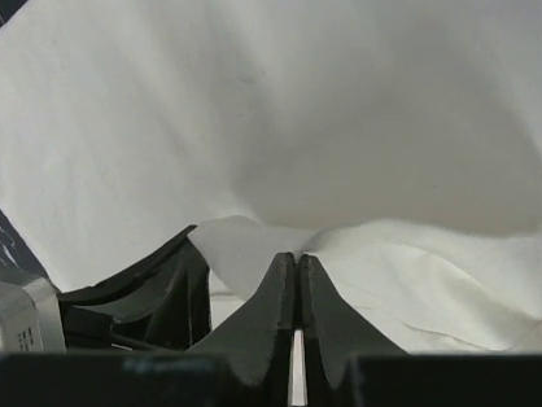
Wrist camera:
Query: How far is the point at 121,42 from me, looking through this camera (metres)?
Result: 0.320 m
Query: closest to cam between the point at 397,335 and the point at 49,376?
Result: The point at 49,376
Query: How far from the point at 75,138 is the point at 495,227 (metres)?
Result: 0.321 m
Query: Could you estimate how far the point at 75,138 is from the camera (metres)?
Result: 0.411 m
